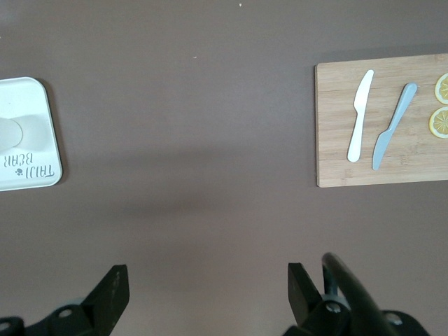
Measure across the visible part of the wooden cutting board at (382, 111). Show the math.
Actual span ≈ 23.8 cm
Edge pixels: (380, 58), (385, 183)
Span in the image = sqrt((385 - 380)^2 + (183 - 58)^2) = 125 px
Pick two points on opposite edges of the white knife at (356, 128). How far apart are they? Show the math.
Actual span ≈ 16.8 cm
Edge pixels: (351, 161), (366, 72)
Span in the image = sqrt((366 - 351)^2 + (161 - 72)^2) = 90 px
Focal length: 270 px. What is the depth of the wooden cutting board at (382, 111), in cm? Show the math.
Depth = focal length * actual span / span in the image = 270 * 23.8 / 125 = 51.4 cm
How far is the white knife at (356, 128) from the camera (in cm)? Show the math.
Depth = focal length * actual span / span in the image = 270 * 16.8 / 90 = 50.4 cm
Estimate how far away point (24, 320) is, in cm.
62.7
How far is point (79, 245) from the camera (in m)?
0.592
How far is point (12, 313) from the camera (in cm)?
62.5
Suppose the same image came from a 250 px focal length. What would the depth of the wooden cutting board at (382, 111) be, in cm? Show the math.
Depth = focal length * actual span / span in the image = 250 * 23.8 / 125 = 47.6 cm
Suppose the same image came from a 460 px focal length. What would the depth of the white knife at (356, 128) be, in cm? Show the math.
Depth = focal length * actual span / span in the image = 460 * 16.8 / 90 = 85.9 cm
